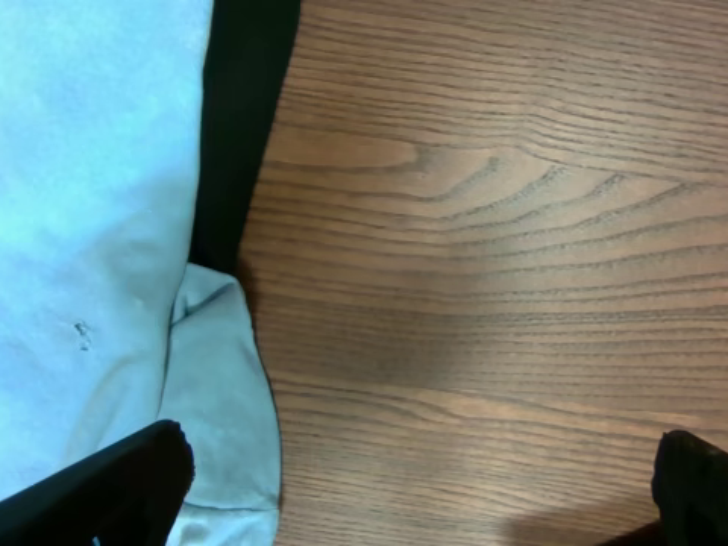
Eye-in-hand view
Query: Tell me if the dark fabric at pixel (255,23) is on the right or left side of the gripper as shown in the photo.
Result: Left.
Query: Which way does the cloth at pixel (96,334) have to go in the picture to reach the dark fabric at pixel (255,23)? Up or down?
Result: Up.
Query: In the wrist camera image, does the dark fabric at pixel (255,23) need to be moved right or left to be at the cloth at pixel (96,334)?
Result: Left.
